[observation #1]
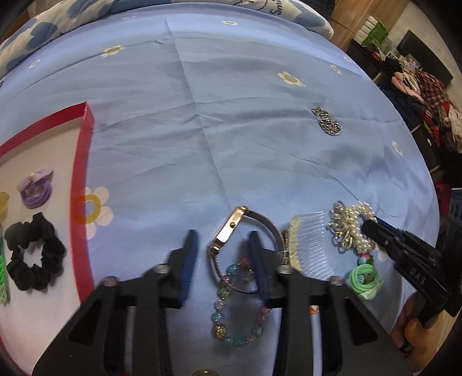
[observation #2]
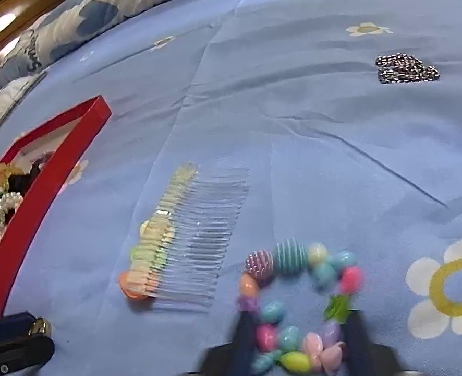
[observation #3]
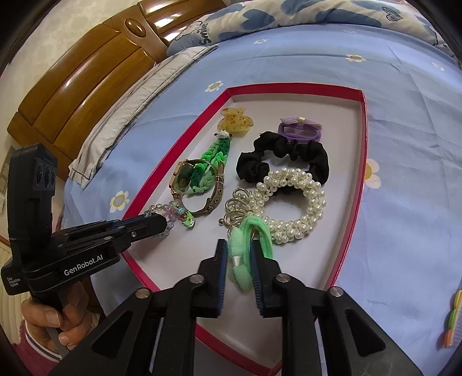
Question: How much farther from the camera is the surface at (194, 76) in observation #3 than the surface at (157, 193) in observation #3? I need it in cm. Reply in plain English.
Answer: How much farther the surface at (194, 76) in observation #3 is than the surface at (157, 193) in observation #3 from the camera: 22.8 centimeters.

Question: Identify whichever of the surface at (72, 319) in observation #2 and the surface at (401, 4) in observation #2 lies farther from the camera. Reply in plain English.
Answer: Of the surface at (72, 319) in observation #2 and the surface at (401, 4) in observation #2, the one farther from the camera is the surface at (401, 4) in observation #2.

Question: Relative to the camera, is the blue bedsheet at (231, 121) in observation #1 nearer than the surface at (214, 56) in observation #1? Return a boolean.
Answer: True

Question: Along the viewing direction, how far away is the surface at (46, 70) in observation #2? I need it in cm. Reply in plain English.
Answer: The depth of the surface at (46, 70) in observation #2 is 86.7 centimeters.

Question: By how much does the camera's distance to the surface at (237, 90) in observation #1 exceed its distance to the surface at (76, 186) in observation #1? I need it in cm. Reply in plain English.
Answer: Compared with the surface at (76, 186) in observation #1, the surface at (237, 90) in observation #1 is farther from the lens by 10.1 centimeters.

